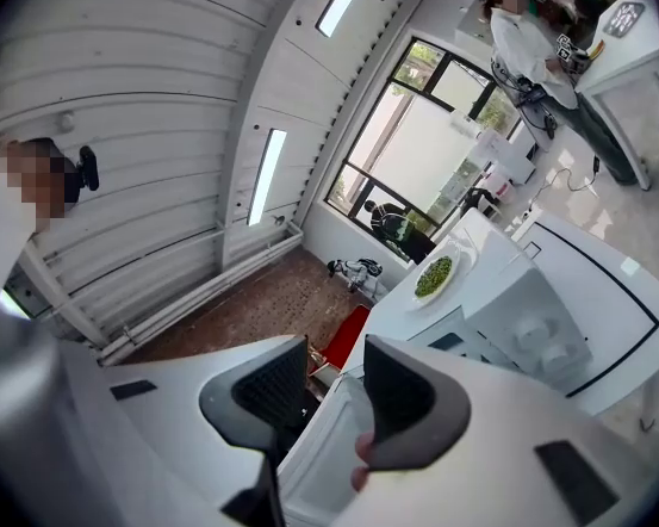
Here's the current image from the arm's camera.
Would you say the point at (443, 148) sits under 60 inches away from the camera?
nope
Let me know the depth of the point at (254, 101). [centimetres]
around 120.3 centimetres
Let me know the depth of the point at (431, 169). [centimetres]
around 258.1 centimetres
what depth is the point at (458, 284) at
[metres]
around 0.229 metres
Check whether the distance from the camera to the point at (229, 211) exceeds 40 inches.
yep
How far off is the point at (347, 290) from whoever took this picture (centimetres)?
around 384.1 centimetres
